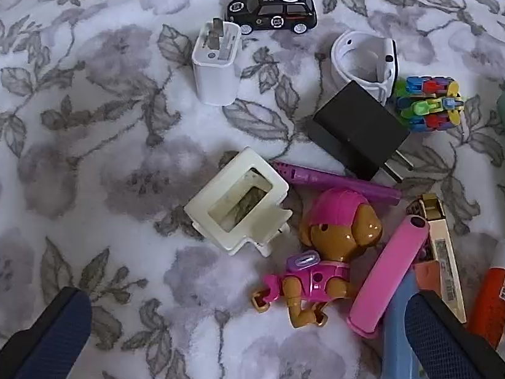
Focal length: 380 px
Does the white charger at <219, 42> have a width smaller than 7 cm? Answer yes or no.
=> yes
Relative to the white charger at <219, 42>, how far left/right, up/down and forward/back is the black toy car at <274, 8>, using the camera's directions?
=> 3.9 cm right / 4.3 cm up / 3.7 cm forward
